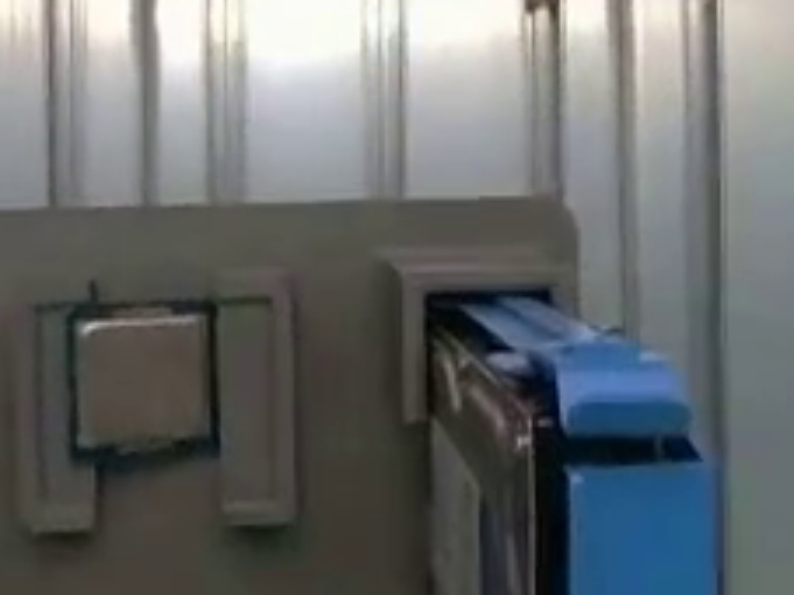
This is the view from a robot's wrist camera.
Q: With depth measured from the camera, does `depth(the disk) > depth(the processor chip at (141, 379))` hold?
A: no
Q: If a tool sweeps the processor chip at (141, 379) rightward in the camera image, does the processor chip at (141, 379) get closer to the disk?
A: yes
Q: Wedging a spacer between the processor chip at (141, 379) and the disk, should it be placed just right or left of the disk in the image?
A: left
